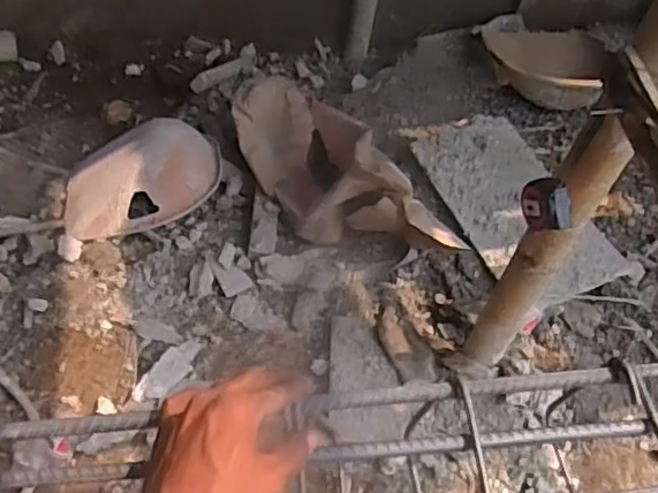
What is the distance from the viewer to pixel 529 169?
71.64 inches

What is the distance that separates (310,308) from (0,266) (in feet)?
2.483

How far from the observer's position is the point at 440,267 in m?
1.709

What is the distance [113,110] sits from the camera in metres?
2.088

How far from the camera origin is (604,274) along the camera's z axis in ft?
5.253

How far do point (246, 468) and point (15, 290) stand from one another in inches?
52.15

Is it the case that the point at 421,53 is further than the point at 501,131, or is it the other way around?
the point at 421,53

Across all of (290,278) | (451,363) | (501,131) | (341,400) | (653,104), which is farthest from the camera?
(501,131)

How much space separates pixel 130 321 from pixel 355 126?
2.459ft

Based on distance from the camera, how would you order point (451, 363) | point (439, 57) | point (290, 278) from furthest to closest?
point (439, 57), point (290, 278), point (451, 363)

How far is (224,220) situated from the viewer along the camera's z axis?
5.929 feet

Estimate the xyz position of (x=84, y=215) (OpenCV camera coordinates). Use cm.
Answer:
(-61.6, -7.7, 174.2)

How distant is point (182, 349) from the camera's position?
5.002 ft

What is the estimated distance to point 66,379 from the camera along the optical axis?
4.769 ft

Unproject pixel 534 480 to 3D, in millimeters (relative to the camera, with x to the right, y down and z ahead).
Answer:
(412, 471, 1375)

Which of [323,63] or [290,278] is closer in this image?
[290,278]

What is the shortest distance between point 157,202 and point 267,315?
41.0 cm

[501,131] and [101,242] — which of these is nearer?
[101,242]

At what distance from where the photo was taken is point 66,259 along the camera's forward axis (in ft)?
5.466

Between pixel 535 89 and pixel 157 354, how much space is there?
133.7 centimetres

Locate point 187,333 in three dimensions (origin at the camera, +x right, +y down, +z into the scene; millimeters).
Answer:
(-320, 196, 1557)

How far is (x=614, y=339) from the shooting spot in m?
1.538

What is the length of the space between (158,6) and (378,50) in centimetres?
77.5
